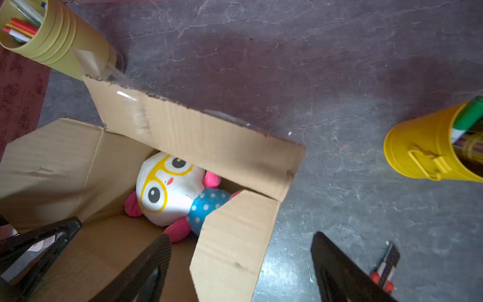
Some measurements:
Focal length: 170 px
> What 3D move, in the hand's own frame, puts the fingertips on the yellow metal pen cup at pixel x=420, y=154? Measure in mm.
239mm to the right, 21mm down, 129mm forward
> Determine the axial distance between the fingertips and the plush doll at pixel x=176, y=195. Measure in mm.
139mm
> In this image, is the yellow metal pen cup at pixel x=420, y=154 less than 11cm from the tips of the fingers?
No
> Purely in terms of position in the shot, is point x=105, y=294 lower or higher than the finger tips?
Lower
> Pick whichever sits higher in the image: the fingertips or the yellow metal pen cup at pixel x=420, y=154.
The yellow metal pen cup at pixel x=420, y=154
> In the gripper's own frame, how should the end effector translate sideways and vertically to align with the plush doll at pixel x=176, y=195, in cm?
9.1cm to the left, 9.1cm down
